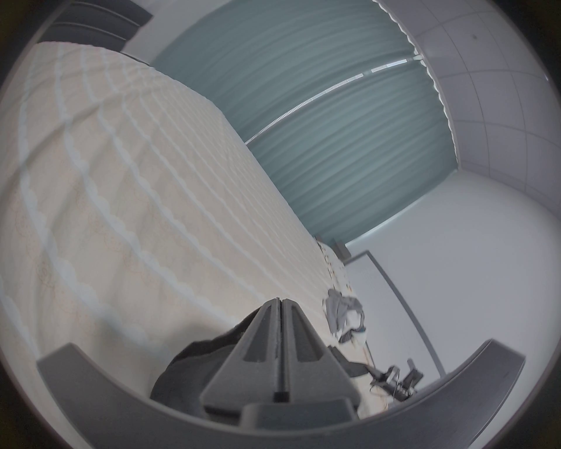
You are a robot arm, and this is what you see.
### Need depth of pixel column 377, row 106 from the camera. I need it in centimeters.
114.8 centimeters

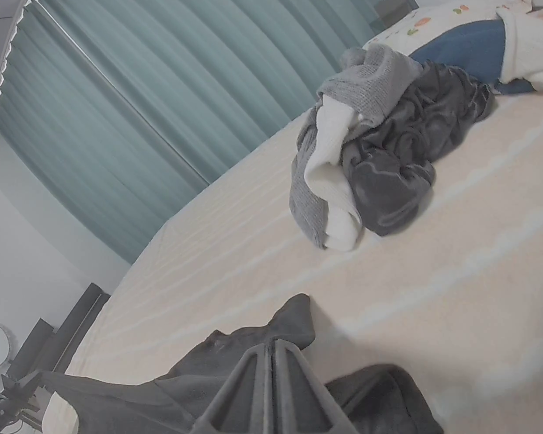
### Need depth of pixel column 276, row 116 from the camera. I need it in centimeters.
140.8 centimeters

